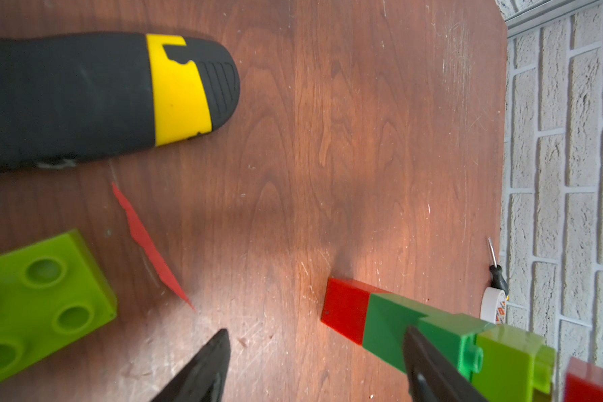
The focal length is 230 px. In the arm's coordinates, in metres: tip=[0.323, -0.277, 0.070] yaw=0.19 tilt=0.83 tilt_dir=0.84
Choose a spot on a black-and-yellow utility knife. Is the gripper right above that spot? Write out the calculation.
Black-and-yellow utility knife: pixel (99, 94)
Where the gripper would land: (258, 295)
Gap right in the image ≈ -0.068 m
Gap up in the image ≈ 0.086 m
Image right, in the arm's axes = (cos(yaw), sin(yaw)) = (cos(0.19), sin(0.19)) = (0.982, 0.189)
Image up, in the arm's axes = (-sin(yaw), cos(yaw)) = (-0.189, 0.982)
Move = gap right × image right + gap up × image up = -0.068 × (0.982, 0.189) + 0.086 × (-0.189, 0.982) = (-0.083, 0.072) m
Goal = tip + move = (0.323, -0.277) + (-0.083, 0.072) = (0.240, -0.205) m
Length of the move = √((-0.083)² + 0.072²) = 0.110 m
Lined up (within 0.02 m)? 0.110 ≥ 0.02, so no
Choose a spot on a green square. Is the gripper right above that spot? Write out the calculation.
Green square: pixel (57, 295)
Where the gripper would land: (258, 295)
Gap right in the image ≈ -0.078 m
Gap up in the image ≈ 0.024 m
Image right, in the arm's axes = (cos(yaw), sin(yaw)) = (cos(0.19), sin(0.19)) = (0.982, 0.189)
Image up, in the arm's axes = (-sin(yaw), cos(yaw)) = (-0.189, 0.982)
Move = gap right × image right + gap up × image up = -0.078 × (0.982, 0.189) + 0.024 × (-0.189, 0.982) = (-0.081, 0.009) m
Goal = tip + move = (0.323, -0.277) + (-0.081, 0.009) = (0.242, -0.268) m
Length of the move = √((-0.081)² + 0.009²) = 0.081 m
Lined up (within 0.02 m)? 0.081 ≥ 0.02, so no
